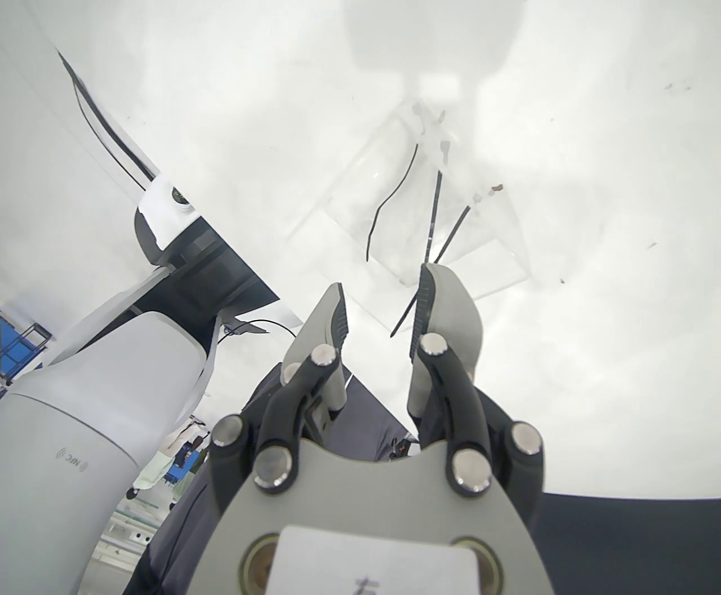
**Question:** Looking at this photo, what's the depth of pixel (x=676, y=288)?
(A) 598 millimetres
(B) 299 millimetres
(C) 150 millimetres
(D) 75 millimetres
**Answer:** C

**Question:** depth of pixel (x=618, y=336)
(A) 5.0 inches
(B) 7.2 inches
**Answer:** B

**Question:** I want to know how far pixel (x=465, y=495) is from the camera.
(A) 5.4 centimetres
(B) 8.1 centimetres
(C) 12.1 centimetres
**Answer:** A

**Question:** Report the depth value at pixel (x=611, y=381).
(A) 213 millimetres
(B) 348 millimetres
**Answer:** A

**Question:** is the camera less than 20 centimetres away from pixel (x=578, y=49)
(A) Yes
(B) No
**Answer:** A

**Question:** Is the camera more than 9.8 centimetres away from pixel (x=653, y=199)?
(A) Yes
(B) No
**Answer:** A

